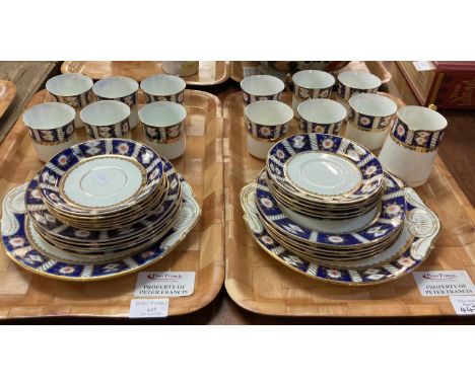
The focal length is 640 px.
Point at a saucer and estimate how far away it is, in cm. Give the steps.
Position in the image: (99, 177)
Endpoints: (39, 189), (162, 165)
Size in the image = √((162 - 39)² + (189 - 165)²) = 125 px
Real size ≈ 14.8 cm
Depth = focal length · real size / size in the image = 640 · 14.8 / 125 = 75.8 cm
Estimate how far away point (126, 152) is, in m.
0.79
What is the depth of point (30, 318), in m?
0.68
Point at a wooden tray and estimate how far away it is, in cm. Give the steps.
Position in the image: (148, 69)
Endpoints: (61, 67), (227, 75)
Size in the image = √((227 - 61)² + (75 - 67)²) = 166 px
Real size ≈ 28.4 cm
Depth = focal length · real size / size in the image = 640 · 28.4 / 166 = 109.5 cm
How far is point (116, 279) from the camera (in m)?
0.72
